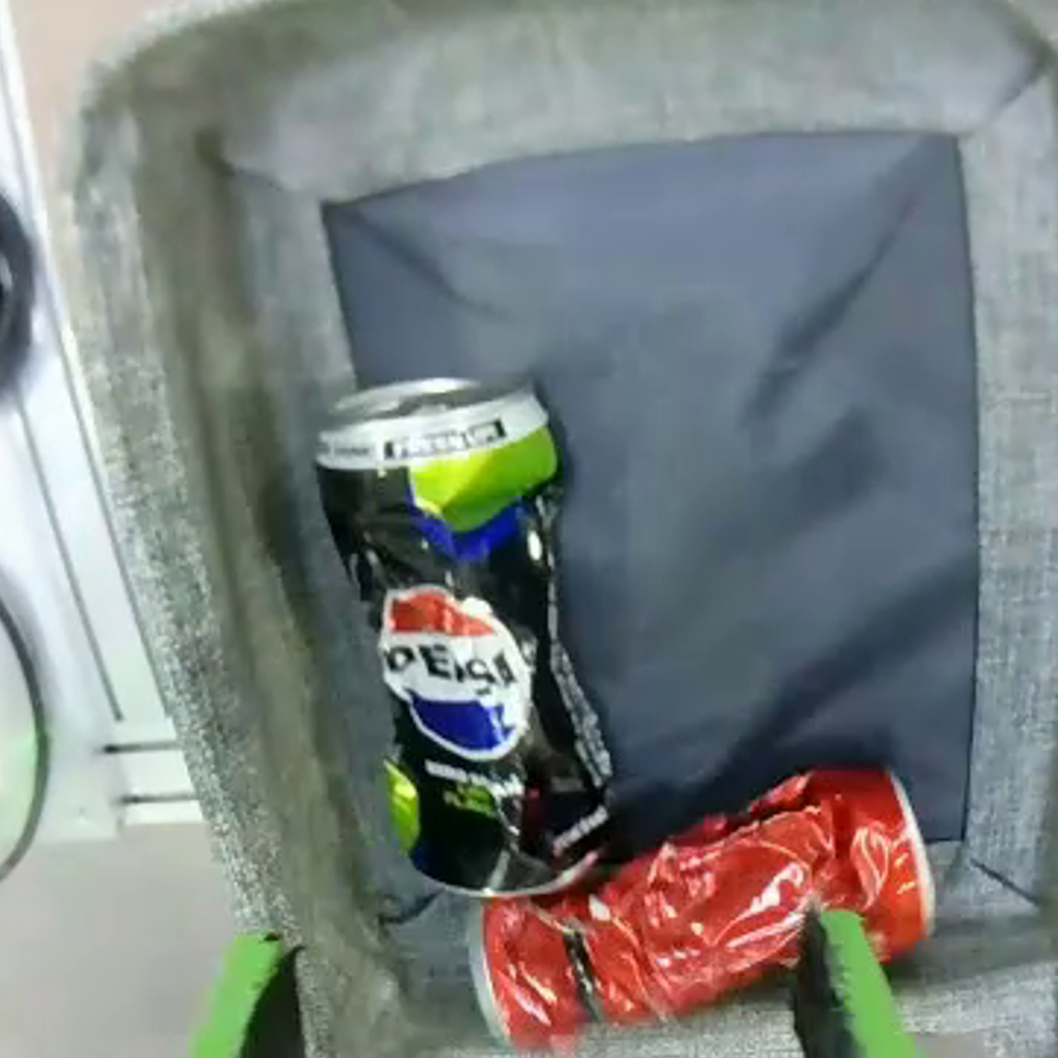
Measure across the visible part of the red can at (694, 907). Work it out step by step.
Real span ~ 12.8 cm
Edge pixels: (479, 967), (922, 845)
Apparent span = sqrt((922 - 479)**2 + (967 - 845)**2) = 459 px
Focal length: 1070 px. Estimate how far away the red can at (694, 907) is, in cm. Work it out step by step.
Depth = focal length * real span / apparent span = 1070 * 12.8 / 459 = 29.8 cm
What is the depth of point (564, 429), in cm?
27.2
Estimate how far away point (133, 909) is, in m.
0.63
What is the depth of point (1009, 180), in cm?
21.8
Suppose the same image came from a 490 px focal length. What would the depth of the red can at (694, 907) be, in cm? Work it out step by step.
Depth = focal length * real span / apparent span = 490 * 12.8 / 459 = 13.7 cm
